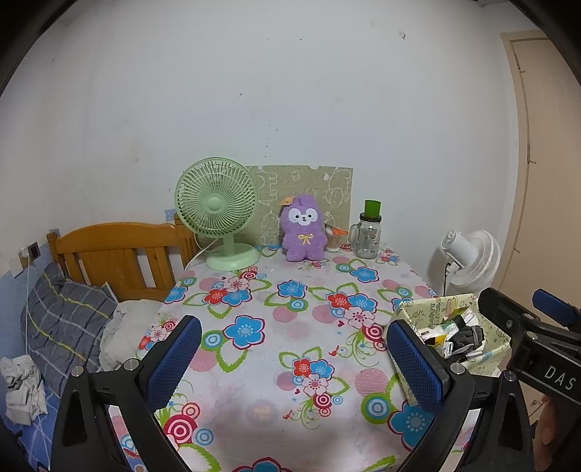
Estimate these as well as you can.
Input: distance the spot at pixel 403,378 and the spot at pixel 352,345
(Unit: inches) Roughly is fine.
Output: Approx. 5 in
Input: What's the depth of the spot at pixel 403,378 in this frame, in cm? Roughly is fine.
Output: Approx. 29 cm
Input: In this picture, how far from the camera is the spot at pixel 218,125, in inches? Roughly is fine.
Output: Approx. 25 in
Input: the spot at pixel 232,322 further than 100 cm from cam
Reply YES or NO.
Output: NO
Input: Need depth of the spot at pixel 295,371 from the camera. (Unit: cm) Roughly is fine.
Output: Approx. 34 cm
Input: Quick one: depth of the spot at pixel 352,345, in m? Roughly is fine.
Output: Approx. 0.38 m
